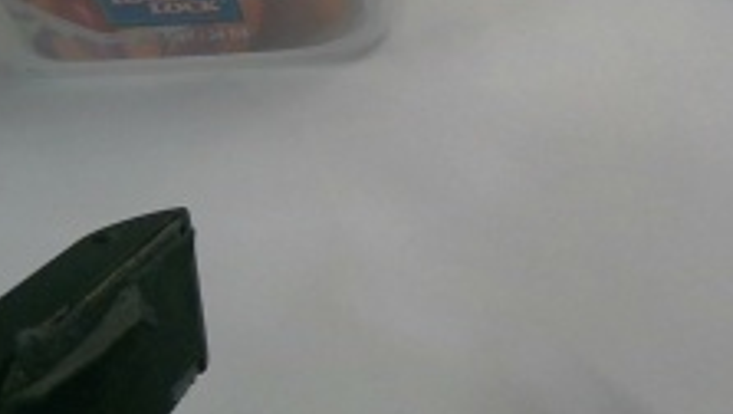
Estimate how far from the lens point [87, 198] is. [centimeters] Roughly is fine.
19 cm
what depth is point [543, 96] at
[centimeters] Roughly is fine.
19 cm
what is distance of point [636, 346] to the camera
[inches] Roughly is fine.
6 in
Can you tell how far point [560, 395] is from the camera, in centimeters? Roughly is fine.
14 cm
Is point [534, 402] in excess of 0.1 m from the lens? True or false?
True
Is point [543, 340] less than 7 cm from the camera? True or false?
False
